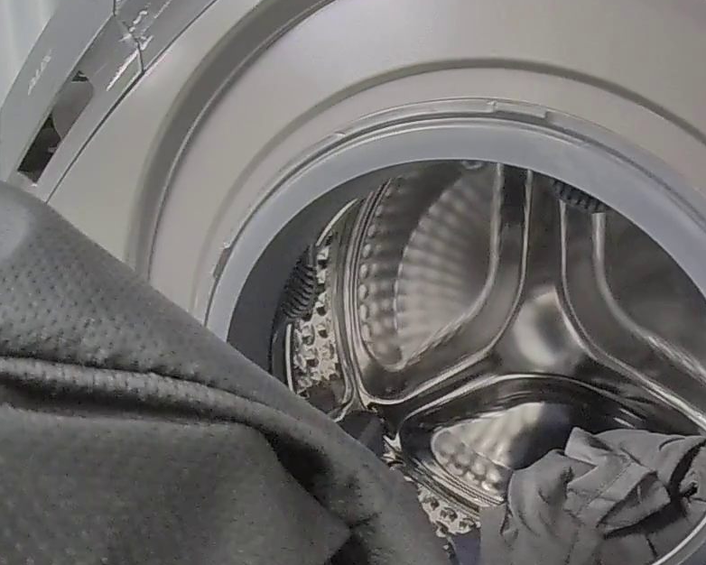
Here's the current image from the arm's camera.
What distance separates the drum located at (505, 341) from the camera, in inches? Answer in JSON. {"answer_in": 18.8}
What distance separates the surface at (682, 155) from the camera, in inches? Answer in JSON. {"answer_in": 5.7}
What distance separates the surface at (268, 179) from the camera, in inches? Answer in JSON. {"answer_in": 9.5}
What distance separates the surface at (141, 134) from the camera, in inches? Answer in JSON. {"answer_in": 10.7}
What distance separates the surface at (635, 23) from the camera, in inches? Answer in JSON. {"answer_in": 5.7}
